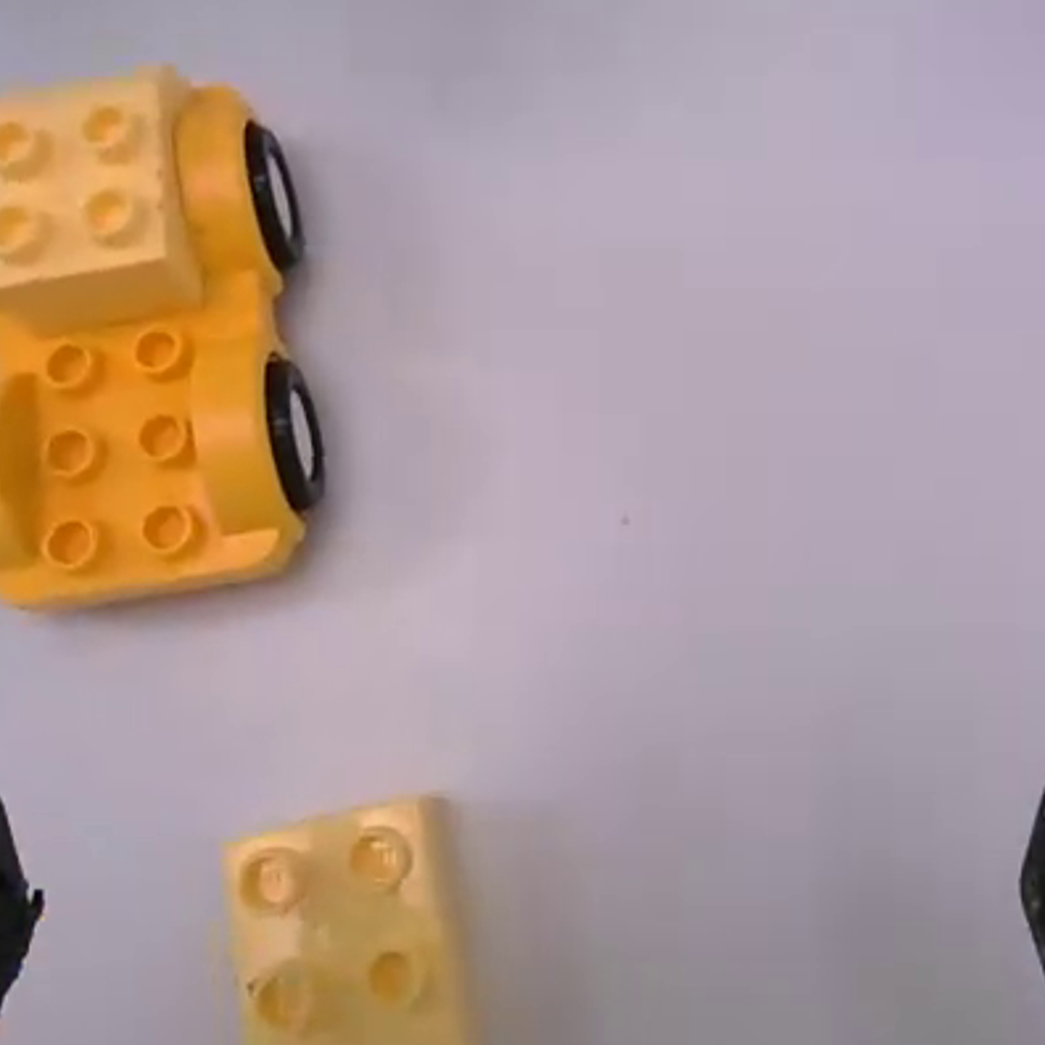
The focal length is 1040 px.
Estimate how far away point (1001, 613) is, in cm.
17.9
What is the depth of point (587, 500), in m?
0.19
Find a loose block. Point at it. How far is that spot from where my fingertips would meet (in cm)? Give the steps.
Where the fingertips would meet: pixel (525, 848), depth ≈ 9.5 cm
Loose block: pixel (352, 961), depth ≈ 14.9 cm
Forward = object depth - fingertip depth = 14.9 - 9.5 = 5.4 cm
Right of the fingertips ≈ -2.5 cm
Down from the fingertips ≈ 3.6 cm
Total distance = √(forward² + right² + down²) = √(5.4² + (-2.5)² + 3.6²) = 7.0 cm
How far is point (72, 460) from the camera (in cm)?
17.3
